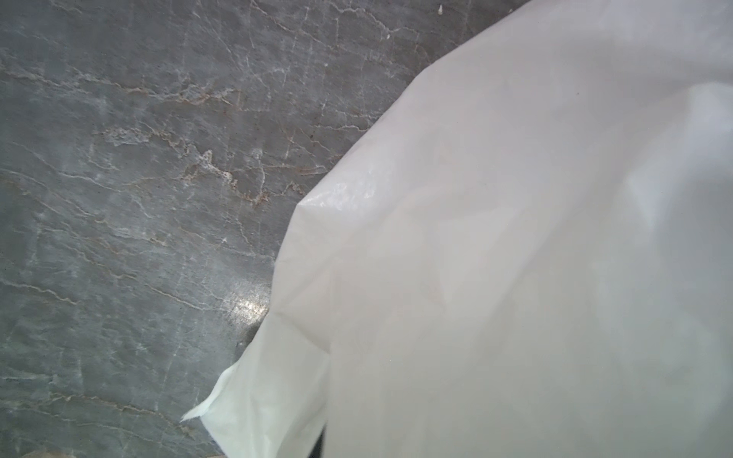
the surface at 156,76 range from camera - 13.0 centimetres
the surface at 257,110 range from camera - 13.5 centimetres
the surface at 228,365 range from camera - 13.9 centimetres
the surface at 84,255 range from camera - 13.0 centimetres
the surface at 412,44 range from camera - 14.1 centimetres
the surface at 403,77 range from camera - 14.2 centimetres
